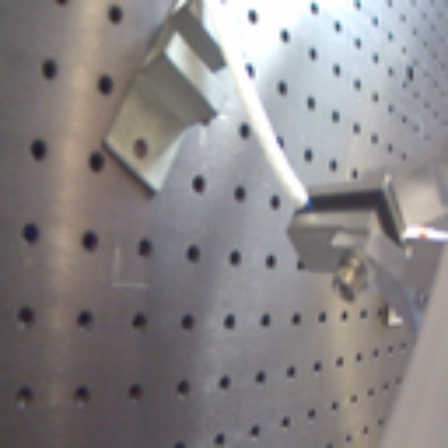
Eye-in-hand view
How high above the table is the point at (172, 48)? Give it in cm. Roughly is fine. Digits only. 3
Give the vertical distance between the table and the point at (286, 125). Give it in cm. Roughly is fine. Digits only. 0
